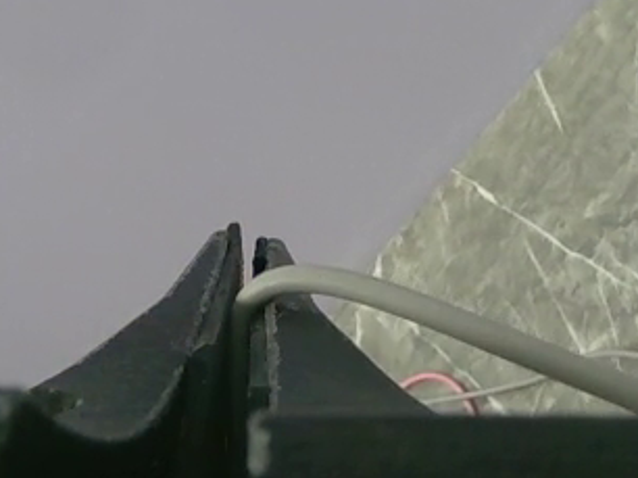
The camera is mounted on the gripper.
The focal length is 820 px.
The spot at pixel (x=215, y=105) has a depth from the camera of twenty-one inches.
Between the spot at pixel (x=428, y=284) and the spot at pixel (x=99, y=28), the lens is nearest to the spot at pixel (x=99, y=28).
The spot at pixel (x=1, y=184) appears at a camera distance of twenty-one inches.
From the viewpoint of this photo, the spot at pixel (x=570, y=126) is twenty-one inches away.
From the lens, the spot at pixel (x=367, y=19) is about twenty-one inches away.
